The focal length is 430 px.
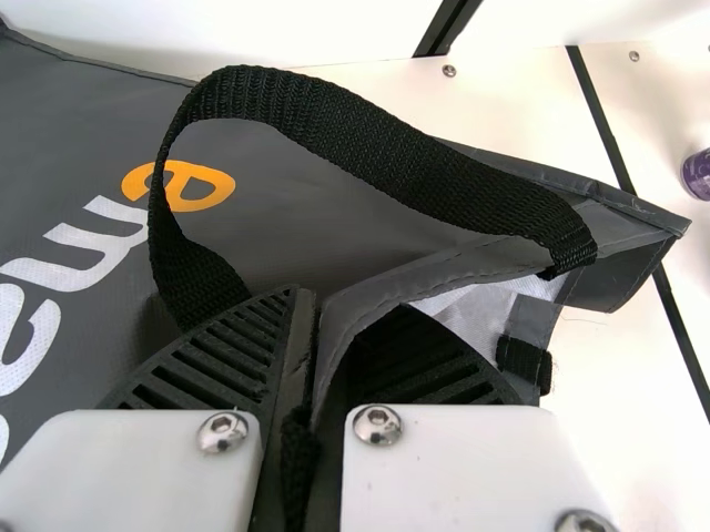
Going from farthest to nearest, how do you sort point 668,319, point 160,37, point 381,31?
point 668,319, point 381,31, point 160,37

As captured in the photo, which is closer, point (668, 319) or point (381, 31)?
point (381, 31)

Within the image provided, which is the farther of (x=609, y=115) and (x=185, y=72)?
(x=609, y=115)

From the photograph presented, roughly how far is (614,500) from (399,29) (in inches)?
18.22

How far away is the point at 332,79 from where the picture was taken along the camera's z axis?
1.330 ft

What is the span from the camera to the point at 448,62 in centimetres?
44.1

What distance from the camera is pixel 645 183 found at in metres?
0.471

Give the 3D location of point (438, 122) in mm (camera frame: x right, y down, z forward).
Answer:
(82, -133, 422)

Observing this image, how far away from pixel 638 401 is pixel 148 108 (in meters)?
0.495

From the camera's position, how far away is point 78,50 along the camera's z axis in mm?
313

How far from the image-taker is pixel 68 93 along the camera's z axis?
0.972 ft

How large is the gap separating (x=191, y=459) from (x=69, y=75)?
33.6 centimetres

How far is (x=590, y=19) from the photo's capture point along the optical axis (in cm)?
45.0

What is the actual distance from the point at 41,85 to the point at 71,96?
2.0 cm

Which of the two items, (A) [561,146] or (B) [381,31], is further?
(A) [561,146]

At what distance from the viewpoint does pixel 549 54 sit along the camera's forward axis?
477 millimetres

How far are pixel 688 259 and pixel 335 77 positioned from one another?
16.52 inches

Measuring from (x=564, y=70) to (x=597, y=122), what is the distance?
69mm

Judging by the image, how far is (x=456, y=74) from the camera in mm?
440

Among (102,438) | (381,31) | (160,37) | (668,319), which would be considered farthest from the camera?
(668,319)

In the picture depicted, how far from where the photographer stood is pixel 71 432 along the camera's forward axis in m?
0.071

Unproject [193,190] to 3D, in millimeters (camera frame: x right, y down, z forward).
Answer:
(-96, -41, 256)

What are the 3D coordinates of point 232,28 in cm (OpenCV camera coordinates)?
(-9.5, -17.9, 33.3)
